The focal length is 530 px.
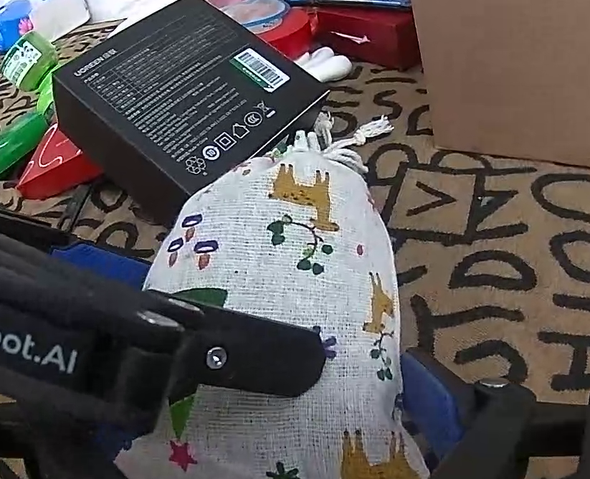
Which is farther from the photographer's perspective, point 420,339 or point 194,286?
point 420,339

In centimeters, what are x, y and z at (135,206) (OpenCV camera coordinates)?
(-9.0, -1.8, 29.4)

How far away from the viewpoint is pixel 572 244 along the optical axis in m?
0.203

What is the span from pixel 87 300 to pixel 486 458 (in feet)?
0.207

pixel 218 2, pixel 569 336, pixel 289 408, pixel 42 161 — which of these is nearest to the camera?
pixel 289 408

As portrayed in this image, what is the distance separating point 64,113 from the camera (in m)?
0.243

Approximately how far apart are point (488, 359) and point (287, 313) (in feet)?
0.254

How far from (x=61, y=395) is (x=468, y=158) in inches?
9.17

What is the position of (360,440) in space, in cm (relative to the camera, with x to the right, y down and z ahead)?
(1.8, 5.3, 13.4)

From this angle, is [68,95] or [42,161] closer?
[68,95]

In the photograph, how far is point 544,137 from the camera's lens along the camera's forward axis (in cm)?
23.6

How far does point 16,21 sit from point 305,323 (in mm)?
682

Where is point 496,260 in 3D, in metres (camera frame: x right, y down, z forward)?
(0.081, 0.009, 0.206)

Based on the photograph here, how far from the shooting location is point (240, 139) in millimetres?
241

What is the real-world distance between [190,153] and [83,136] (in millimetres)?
60

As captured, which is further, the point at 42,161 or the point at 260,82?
the point at 42,161

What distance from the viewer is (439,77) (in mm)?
242

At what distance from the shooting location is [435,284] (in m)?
0.205

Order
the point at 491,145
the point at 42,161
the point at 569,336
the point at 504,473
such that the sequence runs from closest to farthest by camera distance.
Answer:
the point at 504,473
the point at 569,336
the point at 491,145
the point at 42,161

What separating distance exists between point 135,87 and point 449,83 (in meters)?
0.149

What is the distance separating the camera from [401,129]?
11.46 inches

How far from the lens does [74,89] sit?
0.750 feet

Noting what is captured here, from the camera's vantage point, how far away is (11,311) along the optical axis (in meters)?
0.071
